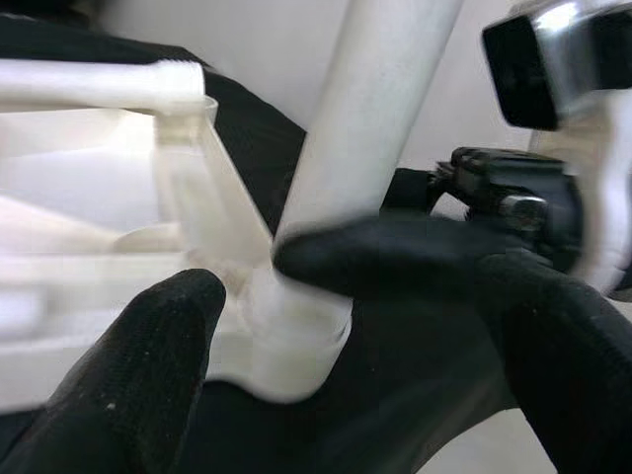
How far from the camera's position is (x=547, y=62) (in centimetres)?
13.0

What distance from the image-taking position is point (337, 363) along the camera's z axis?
267 mm

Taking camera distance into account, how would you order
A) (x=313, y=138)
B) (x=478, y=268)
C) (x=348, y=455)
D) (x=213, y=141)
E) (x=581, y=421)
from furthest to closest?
(x=213, y=141) > (x=348, y=455) > (x=313, y=138) > (x=478, y=268) > (x=581, y=421)

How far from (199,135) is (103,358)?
0.363 metres

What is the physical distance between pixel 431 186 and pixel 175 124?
27.4cm

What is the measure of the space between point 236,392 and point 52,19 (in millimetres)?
994

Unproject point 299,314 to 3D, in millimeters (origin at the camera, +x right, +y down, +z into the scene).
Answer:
(-9, 37, 193)

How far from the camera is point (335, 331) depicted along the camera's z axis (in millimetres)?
204

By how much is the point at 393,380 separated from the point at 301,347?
0.098 meters

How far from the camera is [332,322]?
0.198 meters

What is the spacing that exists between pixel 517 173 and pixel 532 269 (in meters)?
0.073

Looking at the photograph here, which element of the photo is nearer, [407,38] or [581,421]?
[581,421]

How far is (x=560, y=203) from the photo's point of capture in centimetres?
13.9

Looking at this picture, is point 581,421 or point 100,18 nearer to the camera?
point 581,421

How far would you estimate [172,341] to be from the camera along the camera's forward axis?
7.0 centimetres

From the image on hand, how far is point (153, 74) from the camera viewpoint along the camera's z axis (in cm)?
35.0

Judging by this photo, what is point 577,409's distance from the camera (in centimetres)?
6.4

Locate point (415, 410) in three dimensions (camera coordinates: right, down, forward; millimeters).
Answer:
(62, 113, 262)

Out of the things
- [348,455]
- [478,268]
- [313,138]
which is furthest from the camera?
[348,455]

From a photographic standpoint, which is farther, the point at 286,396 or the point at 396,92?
the point at 286,396

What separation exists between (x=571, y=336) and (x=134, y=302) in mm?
78

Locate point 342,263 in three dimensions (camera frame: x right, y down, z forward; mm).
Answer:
(6, 8, 115)

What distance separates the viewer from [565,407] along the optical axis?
67 mm
